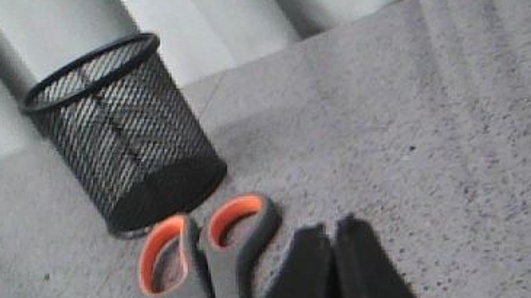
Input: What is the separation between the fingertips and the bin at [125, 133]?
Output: About 32 cm.
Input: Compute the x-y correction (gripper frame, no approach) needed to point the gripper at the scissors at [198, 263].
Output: 6 cm left, then 13 cm down.
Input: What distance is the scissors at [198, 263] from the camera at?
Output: About 35 cm.
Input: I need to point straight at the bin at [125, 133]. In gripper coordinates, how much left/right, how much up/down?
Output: 12 cm left, then 10 cm down.
